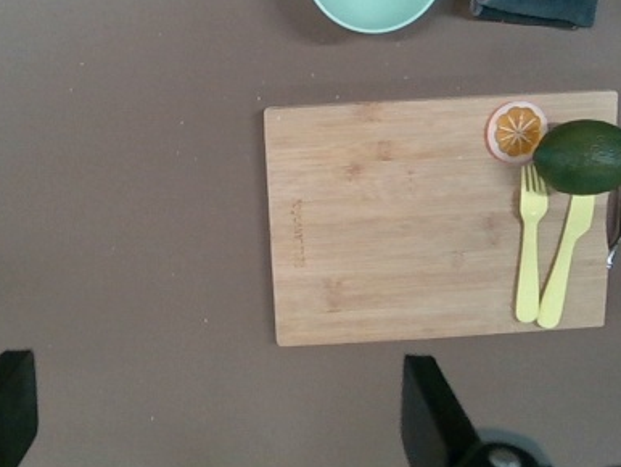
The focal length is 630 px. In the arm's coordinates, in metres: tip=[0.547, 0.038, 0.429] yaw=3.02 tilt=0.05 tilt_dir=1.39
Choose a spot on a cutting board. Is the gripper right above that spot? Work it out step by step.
Cutting board: pixel (396, 208)
Where the gripper would land: (251, 130)
Error right in the picture ≈ 0.137 m
Error up in the picture ≈ -0.075 m
Picture right, in the arm's axes = (cos(yaw), sin(yaw)) = (cos(3.02), sin(3.02)) = (-0.993, 0.121)
Picture up, in the arm's axes = (-sin(yaw), cos(yaw)) = (-0.121, -0.993)
Move = error right × picture right + error up × picture up = 0.137 × (-0.993, 0.121) + (-0.075) × (-0.121, -0.993) = (-0.127, 0.091) m
Target = tip + move = (0.547, 0.038) + (-0.127, 0.091) = (0.420, 0.129) m
Length of the move = √((-0.127)² + 0.091²) = 0.156 m
Lined up (within 0.02 m)? 0.156 ≥ 0.02, so no
